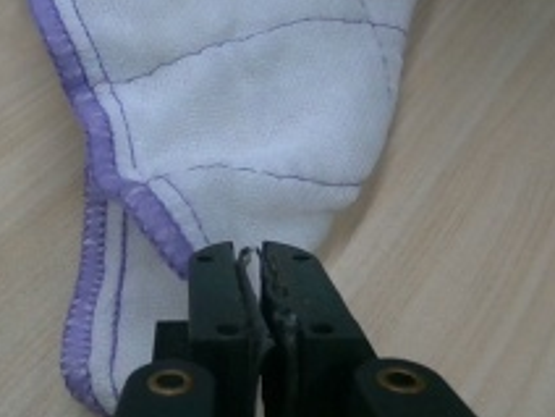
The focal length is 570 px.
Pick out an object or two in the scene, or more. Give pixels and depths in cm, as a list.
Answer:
- cloth [239,79]: 14.9 cm

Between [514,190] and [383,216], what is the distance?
0.132 ft

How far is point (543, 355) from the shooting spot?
13.9cm

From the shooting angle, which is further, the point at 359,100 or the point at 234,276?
the point at 359,100

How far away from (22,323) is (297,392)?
8.0cm

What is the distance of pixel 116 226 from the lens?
12.4 cm

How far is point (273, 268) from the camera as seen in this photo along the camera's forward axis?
9.4 cm

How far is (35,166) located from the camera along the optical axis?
6.07 inches

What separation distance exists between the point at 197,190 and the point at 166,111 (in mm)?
28

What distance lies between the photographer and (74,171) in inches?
6.11

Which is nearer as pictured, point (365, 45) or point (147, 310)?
point (147, 310)

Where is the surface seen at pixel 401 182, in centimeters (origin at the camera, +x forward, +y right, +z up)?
(16.7, 3.4, 0.7)

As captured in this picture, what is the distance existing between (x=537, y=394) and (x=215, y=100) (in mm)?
100

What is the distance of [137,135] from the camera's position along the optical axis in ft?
0.41

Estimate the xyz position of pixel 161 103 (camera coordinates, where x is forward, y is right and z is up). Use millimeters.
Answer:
(133, -28, 25)

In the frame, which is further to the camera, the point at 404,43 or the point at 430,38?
the point at 430,38

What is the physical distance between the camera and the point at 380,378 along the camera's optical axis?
2.80 inches

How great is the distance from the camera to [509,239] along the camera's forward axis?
0.520 ft
